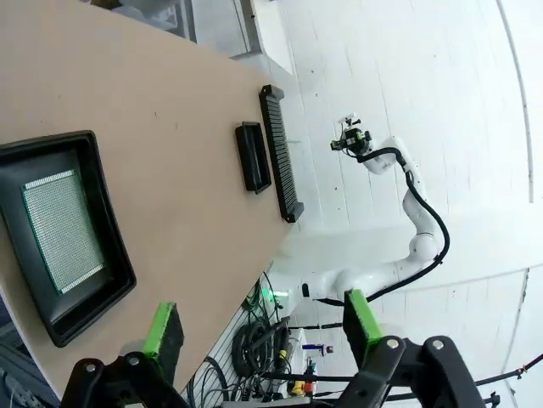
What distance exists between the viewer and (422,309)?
219.7cm

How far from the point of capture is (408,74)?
184.8 centimetres

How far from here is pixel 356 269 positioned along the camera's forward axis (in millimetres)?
1122

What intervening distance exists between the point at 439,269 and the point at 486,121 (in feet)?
3.777

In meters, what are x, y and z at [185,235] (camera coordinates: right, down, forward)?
(-0.144, 0.045, 0.503)

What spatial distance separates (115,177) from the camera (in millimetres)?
362

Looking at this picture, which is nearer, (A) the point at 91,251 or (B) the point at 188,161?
(A) the point at 91,251

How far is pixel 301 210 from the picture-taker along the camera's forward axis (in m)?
1.183

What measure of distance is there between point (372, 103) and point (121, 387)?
218.9 centimetres

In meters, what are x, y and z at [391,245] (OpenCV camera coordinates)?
(0.882, 0.271, 2.107)

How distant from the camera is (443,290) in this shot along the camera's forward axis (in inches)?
83.14

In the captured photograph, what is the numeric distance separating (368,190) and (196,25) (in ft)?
6.434

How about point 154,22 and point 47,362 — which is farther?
point 154,22

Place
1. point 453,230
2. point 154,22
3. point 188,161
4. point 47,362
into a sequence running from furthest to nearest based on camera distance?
point 453,230
point 154,22
point 188,161
point 47,362

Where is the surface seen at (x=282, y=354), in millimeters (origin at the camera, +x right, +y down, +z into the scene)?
(50, 632, 1219)

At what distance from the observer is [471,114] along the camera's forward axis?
1.777 metres

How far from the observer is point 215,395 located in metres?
0.742

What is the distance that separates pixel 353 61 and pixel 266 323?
5.854ft

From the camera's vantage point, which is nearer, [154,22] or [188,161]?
[188,161]

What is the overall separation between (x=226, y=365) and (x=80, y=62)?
2.831ft

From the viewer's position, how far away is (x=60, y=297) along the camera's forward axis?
25.5 cm

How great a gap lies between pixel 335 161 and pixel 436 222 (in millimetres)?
1283

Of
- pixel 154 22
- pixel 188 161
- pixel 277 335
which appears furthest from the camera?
pixel 154 22
